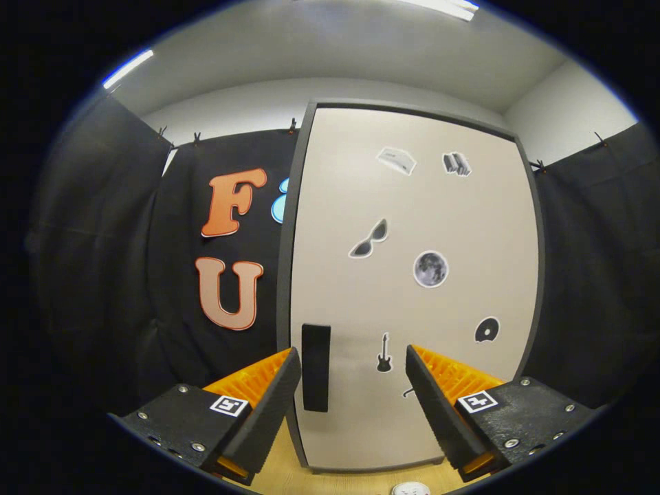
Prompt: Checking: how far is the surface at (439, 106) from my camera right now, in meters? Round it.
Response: 1.38m.

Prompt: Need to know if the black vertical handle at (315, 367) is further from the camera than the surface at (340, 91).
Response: No.

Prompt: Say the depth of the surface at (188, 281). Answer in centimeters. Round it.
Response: 79cm.

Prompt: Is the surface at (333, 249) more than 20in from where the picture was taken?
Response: No.

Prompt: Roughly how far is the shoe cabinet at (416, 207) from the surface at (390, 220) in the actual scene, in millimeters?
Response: 37mm.

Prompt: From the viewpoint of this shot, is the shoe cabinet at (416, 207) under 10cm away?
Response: No.

